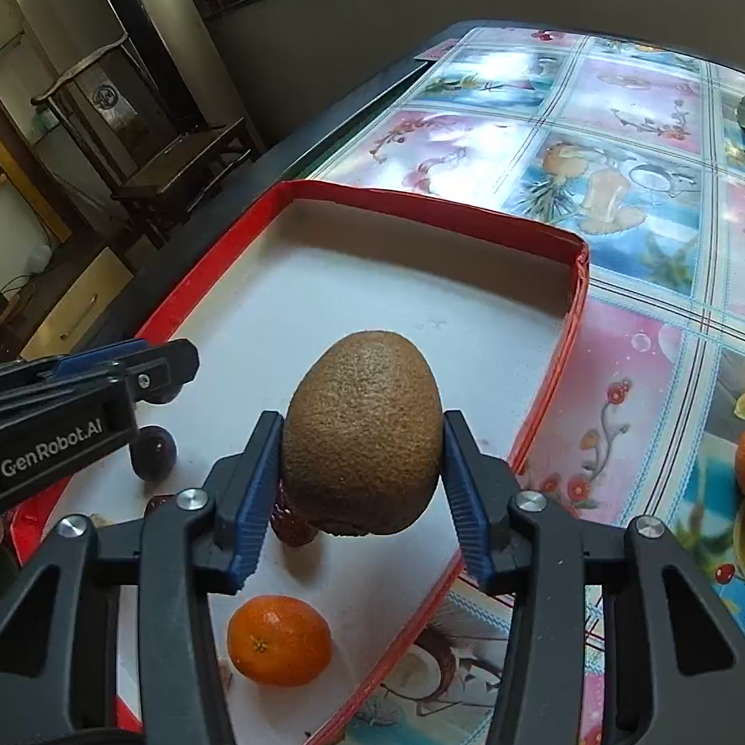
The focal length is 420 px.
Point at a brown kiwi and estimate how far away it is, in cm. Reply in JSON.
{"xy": [362, 434], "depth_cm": 9.5}
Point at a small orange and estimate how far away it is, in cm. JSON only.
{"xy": [279, 640], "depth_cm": 10.0}
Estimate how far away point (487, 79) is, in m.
0.344
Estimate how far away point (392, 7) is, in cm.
107.3
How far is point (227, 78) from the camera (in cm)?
155.1
